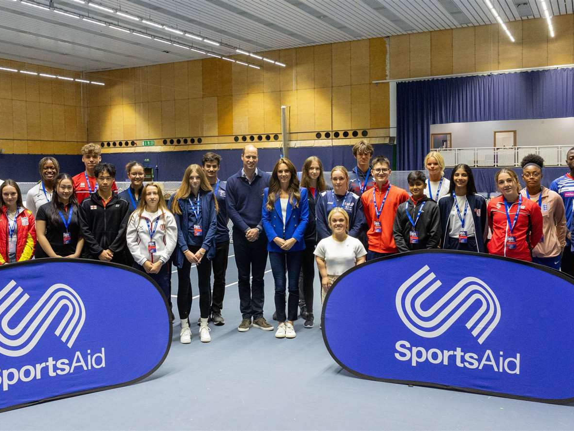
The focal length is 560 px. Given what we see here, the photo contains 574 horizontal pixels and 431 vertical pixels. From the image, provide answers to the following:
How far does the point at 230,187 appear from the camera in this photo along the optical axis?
5861 mm

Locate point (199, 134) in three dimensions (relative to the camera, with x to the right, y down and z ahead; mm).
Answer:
(-4401, -4059, 27873)

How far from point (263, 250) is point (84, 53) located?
2286 centimetres

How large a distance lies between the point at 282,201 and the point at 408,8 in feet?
52.8

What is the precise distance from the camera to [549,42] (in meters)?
21.5

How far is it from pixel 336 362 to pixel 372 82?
69.1 feet

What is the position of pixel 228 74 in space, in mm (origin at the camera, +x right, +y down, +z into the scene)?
(-2854, -6746, 26836)

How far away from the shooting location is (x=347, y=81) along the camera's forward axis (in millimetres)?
24580

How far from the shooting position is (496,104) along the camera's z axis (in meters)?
22.3

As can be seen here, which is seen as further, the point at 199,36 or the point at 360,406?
the point at 199,36

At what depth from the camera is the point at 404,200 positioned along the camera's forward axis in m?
5.33

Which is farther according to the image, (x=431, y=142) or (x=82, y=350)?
(x=431, y=142)

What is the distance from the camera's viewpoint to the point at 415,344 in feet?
13.2

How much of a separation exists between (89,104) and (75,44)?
725 centimetres

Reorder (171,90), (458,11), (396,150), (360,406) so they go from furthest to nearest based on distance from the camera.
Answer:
1. (171,90)
2. (396,150)
3. (458,11)
4. (360,406)

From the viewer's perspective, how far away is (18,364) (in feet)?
11.4

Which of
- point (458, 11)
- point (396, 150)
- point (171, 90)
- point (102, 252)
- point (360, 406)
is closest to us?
point (360, 406)

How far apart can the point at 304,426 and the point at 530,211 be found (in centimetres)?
259

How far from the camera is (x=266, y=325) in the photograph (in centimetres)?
568

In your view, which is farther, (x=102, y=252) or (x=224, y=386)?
(x=102, y=252)

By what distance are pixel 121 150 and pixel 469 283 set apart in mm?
27897

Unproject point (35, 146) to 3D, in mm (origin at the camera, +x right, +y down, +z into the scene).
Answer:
(-12828, -3539, 27615)

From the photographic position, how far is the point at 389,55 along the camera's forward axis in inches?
940
